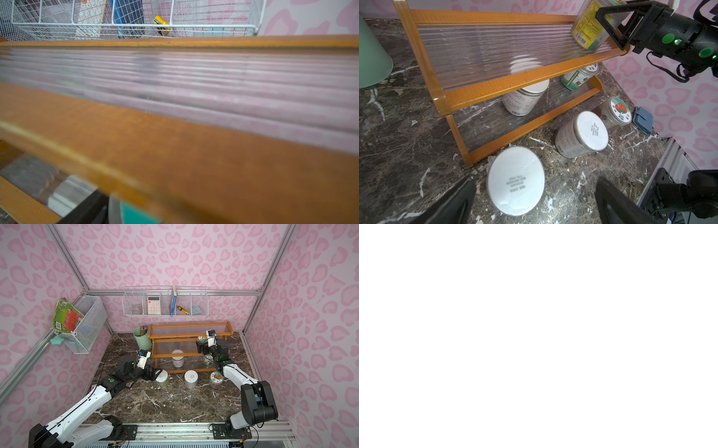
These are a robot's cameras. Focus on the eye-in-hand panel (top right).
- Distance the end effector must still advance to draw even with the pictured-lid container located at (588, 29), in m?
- 0.252 meters
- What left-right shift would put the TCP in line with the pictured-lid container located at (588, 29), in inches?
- right by 4.5 inches
